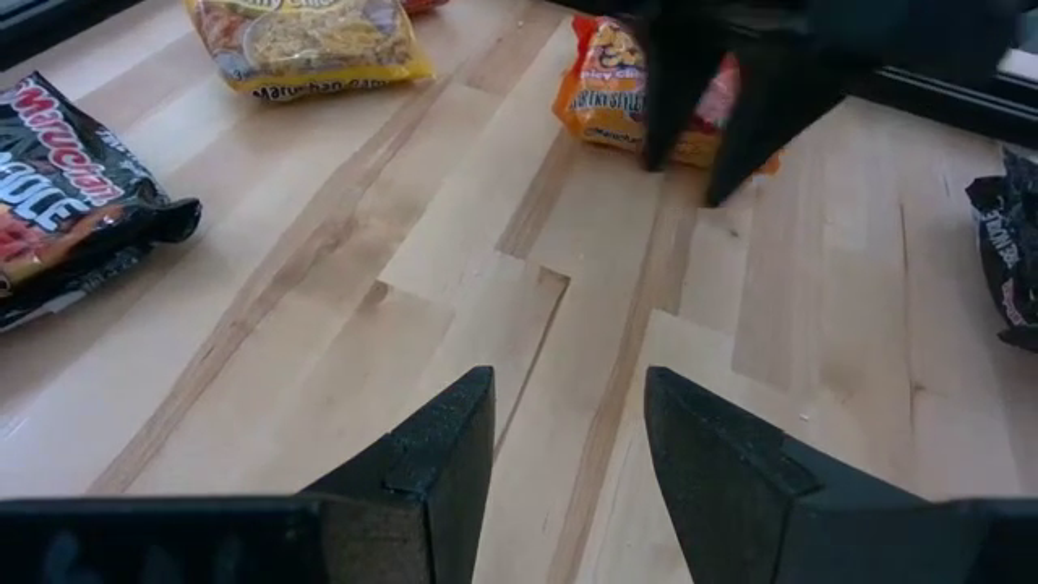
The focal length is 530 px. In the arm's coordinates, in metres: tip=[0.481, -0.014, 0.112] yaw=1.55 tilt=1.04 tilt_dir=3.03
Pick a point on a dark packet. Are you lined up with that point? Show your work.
Dark packet: pixel (1003, 195)
Going straight down, the gripper lands at: (507, 535)
Gap right in the image ≈ 0.287 m
Gap up in the image ≈ 0.189 m
Image right, in the arm's axes = (cos(yaw), sin(yaw)) = (cos(1.55), sin(1.55)) = (0.021, 1.000)
Image up, in the arm's axes = (-sin(yaw), cos(yaw)) = (-1.000, 0.021)
Move = gap right * image right + gap up * image up = 0.287 * (0.021, 1.000) + 0.189 * (-1.000, 0.021) = (-0.183, 0.291) m
New position = tip + move = (0.481, -0.014) + (-0.183, 0.291) = (0.298, 0.277) m
Distance to move = sqrt((-0.183)^2 + 0.291^2) = 0.344 m
Lined up (within 0.02 m)? 0.344 >= 0.02, so no
